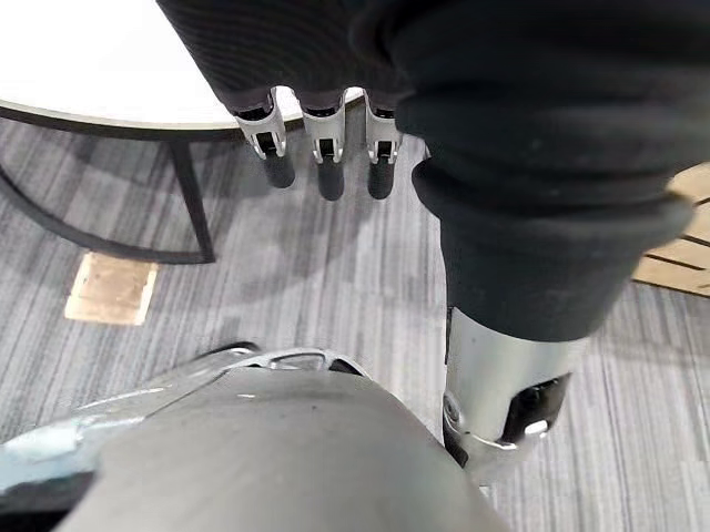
Work out how far point (139,296) is from the camera's viewpoint.

54.6 cm

Along the viewing direction, how far away is point (499,417)?

9.1 cm

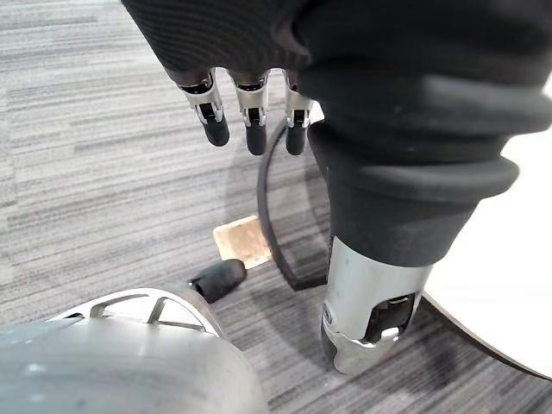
Work out how far point (279,90) is from the camera's viewpoint.

77.1 cm

Along the viewing direction, how far away is point (325,137)?

7.4 cm

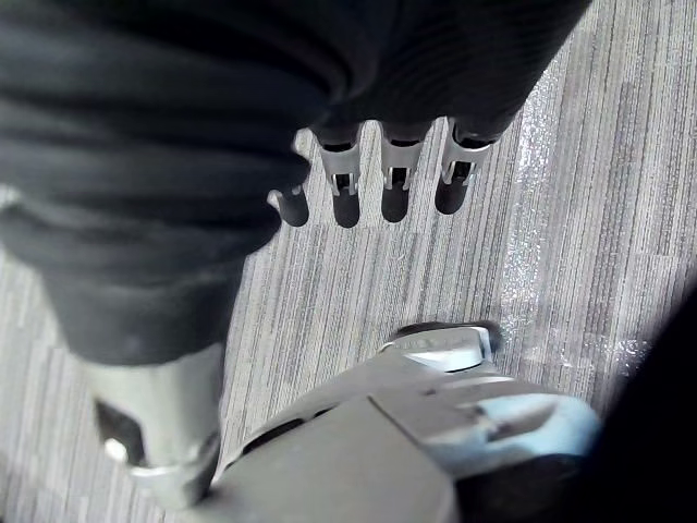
Work out how far point (395,137) is from the camera's viewpoint.

12.5 cm

Along the viewing direction, how far away is point (335,271)?

65.1 cm

